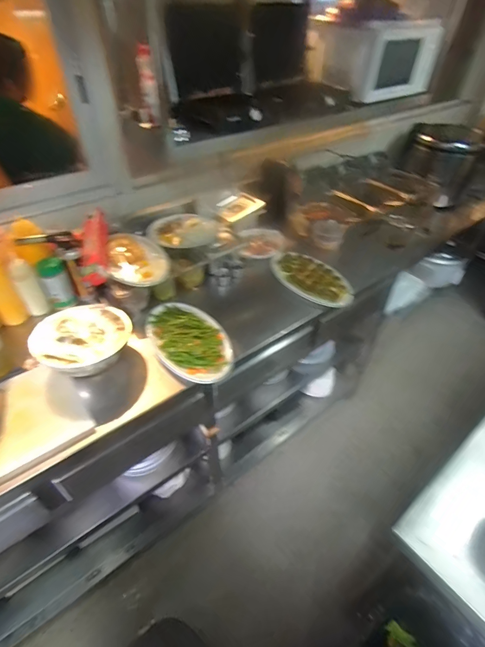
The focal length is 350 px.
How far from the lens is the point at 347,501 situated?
1.671 meters

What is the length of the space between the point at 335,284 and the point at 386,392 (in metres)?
0.966

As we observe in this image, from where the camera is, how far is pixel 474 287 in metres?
2.410

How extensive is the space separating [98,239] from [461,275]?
7.493 feet

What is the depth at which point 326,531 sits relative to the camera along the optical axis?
4.775 feet

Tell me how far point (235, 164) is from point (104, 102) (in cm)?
54.3

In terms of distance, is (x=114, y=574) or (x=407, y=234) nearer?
(x=114, y=574)

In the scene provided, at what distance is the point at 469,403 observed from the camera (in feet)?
5.896

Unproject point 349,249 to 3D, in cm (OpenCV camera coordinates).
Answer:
(41.9, -29.0, 136.8)

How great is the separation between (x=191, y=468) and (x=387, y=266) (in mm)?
1105

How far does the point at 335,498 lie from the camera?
1.667 m

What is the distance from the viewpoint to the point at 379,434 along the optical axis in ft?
5.913

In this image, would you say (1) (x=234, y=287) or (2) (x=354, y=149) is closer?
(1) (x=234, y=287)

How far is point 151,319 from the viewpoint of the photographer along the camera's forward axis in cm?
103.6

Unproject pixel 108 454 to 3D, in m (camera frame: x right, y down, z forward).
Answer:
(-0.329, 0.321, 0.859)

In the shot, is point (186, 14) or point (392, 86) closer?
point (186, 14)

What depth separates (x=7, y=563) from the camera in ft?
3.342

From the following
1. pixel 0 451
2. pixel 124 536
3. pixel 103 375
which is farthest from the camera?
pixel 124 536

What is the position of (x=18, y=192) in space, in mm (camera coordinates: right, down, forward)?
(-732, -426, 1145)

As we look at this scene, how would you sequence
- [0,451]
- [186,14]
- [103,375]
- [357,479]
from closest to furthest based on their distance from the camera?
[0,451] < [103,375] < [186,14] < [357,479]

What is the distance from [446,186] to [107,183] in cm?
180.7

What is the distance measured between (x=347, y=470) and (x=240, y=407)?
0.752 metres

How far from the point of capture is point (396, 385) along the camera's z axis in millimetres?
1866
